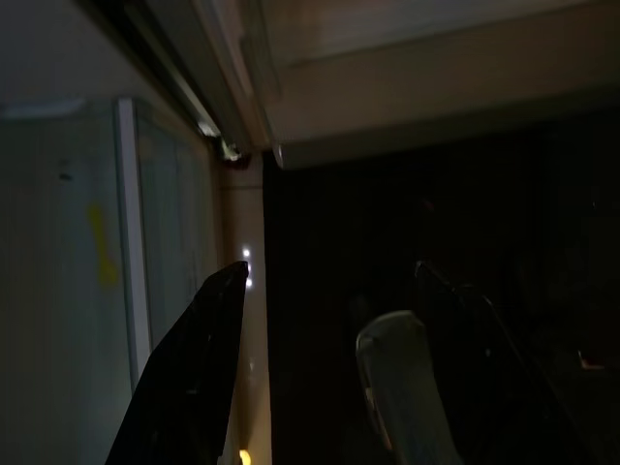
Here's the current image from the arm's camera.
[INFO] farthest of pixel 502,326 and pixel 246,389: Pixel 246,389
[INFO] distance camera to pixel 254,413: 28.7 in
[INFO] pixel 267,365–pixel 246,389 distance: 2.4 in
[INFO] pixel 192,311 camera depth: 3.3 in
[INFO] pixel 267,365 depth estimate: 28.6 in
